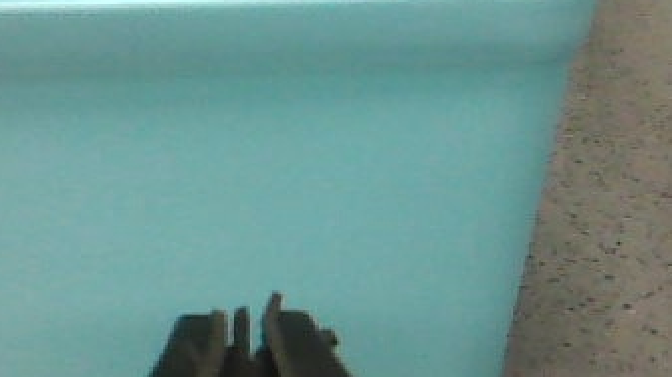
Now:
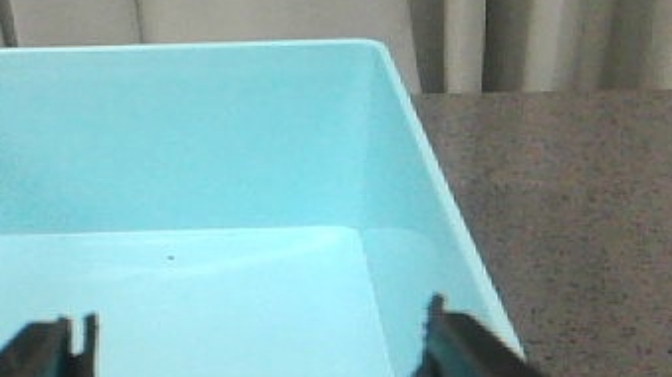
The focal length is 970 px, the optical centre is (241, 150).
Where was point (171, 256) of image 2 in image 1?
hidden
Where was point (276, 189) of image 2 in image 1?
out of view
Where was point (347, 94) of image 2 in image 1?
out of view
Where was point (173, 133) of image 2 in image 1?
out of view
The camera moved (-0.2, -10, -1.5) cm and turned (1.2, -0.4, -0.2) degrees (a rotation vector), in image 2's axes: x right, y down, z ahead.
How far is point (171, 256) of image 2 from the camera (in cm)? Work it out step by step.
In image 1: hidden, so can't triangulate
Estimated depth ≈ 47.8 cm
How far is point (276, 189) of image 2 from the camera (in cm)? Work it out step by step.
In image 1: out of view, so can't triangulate
Estimated depth ≈ 49.0 cm
